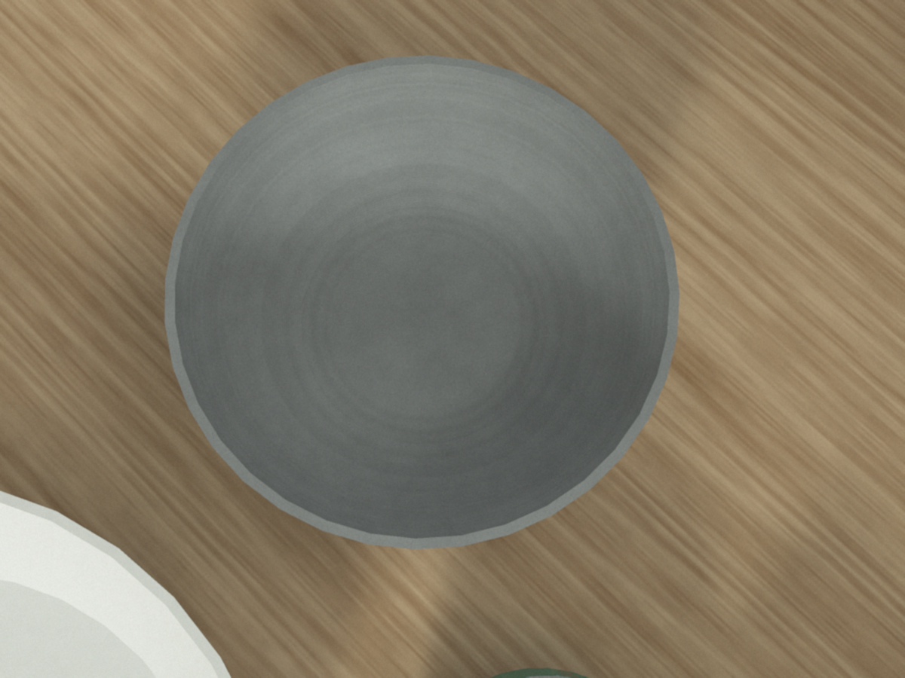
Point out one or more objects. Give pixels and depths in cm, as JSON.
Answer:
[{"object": "bowl", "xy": [421, 302], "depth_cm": 33.7}]

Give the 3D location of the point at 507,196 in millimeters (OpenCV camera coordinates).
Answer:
(19, -49, 338)

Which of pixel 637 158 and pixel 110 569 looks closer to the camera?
pixel 110 569

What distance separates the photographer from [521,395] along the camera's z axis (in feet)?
1.08

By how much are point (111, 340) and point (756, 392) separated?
8.65 inches

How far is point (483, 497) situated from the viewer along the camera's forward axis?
300mm

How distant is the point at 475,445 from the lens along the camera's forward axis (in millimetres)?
321

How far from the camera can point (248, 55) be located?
362 millimetres

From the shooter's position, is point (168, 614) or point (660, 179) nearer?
point (168, 614)

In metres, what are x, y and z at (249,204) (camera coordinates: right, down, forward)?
(-0.066, -0.043, 0.319)

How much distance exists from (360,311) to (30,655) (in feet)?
0.49

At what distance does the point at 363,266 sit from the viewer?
33.9 cm

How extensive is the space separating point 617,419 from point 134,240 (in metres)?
0.18

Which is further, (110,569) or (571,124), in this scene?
(571,124)

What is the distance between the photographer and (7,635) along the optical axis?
0.31m

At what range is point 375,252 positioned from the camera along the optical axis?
34.1cm

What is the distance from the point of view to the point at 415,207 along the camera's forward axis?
34.4cm
